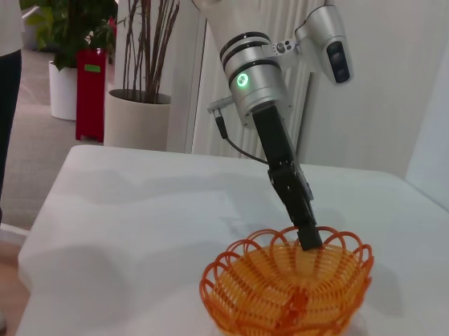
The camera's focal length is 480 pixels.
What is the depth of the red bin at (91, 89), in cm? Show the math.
Actual size ≈ 60.2 cm
Edges: (91, 139), (92, 50)
Apparent size = √((92 − 91)² + (139 − 50)²) = 89 px
Depth = focal length × actual size / apparent size = 480 × 60.2 / 89 = 324.7 cm
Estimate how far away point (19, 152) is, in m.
2.915
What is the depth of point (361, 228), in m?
0.678
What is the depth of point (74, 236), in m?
0.534
